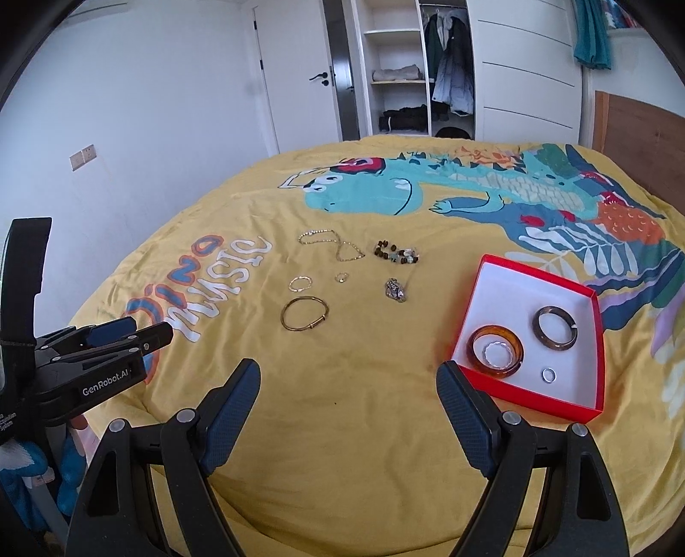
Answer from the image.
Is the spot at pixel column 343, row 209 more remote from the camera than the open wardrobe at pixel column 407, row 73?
no
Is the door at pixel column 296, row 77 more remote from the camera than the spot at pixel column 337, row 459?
yes
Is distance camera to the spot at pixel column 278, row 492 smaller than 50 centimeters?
yes
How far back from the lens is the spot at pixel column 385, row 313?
36 centimeters
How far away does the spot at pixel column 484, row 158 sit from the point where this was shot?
83 centimeters
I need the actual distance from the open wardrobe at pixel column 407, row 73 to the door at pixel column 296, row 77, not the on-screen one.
92 centimeters
